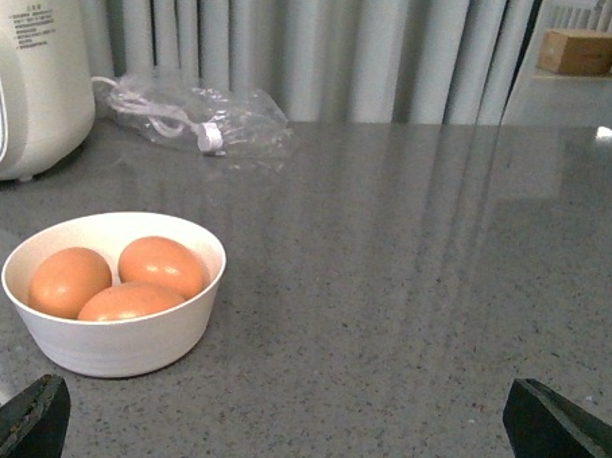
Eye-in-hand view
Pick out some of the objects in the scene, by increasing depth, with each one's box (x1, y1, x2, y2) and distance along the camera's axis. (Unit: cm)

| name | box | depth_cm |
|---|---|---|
| white bowl | [1, 211, 226, 377] | 25.7 |
| brown egg | [78, 282, 185, 322] | 26.7 |
| brown egg | [27, 247, 112, 319] | 28.6 |
| brown egg | [117, 236, 205, 299] | 30.6 |
| white power cable | [92, 77, 222, 154] | 64.1 |
| clear plastic bag | [93, 69, 293, 158] | 64.1 |

